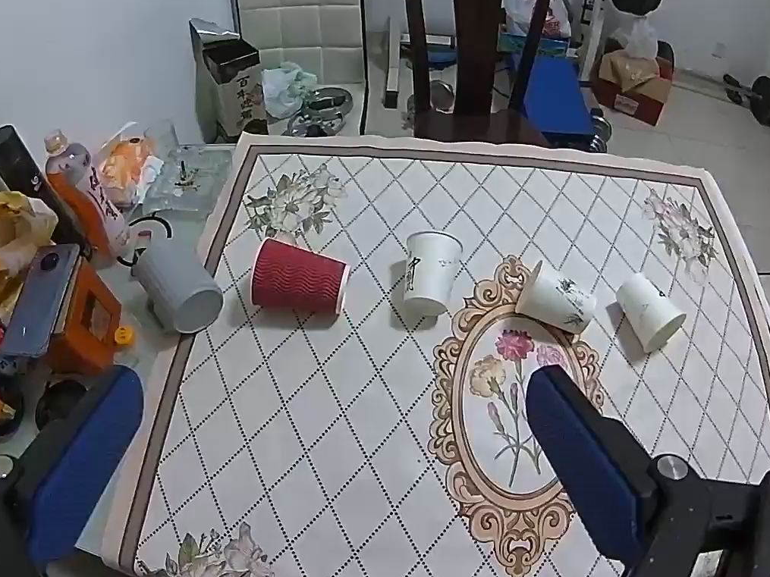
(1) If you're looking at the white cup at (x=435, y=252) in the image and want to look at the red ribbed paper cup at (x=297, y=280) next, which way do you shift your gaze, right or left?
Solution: Left.
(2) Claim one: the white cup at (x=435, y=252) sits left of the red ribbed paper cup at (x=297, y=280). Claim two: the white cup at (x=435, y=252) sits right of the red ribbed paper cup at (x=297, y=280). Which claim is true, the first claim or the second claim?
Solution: The second claim.
